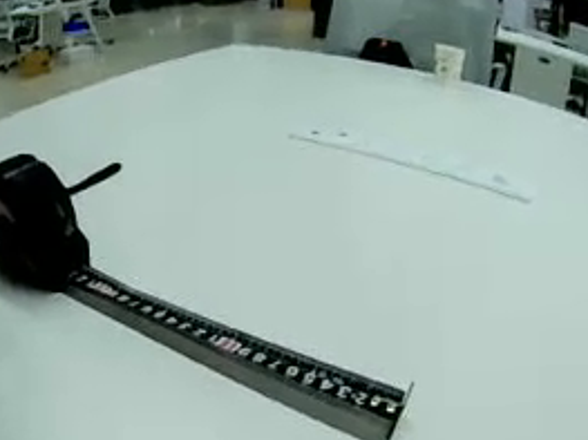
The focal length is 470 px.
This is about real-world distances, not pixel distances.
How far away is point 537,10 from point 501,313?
524.9 centimetres

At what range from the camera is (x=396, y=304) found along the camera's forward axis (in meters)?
0.312

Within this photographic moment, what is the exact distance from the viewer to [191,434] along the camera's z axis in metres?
0.210

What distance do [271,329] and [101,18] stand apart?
18.688 ft

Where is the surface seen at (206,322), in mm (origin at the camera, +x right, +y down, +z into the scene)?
(-50, 60, 268)

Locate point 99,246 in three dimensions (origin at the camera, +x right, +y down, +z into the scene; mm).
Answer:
(-148, 20, 340)

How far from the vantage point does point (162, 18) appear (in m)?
4.983

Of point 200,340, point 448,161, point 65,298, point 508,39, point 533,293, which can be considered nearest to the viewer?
point 200,340

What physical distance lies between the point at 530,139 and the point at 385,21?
636 millimetres

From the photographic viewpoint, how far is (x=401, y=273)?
0.342m

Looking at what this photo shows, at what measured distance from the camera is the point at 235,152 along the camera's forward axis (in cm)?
51.4

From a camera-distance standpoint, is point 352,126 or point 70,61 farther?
point 70,61

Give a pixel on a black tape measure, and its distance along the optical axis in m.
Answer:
(27, 217), 0.270 m

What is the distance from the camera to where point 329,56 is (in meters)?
1.059

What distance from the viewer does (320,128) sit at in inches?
23.67

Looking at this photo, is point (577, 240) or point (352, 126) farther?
point (352, 126)

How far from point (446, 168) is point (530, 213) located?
0.114m

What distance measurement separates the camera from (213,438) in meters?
0.209
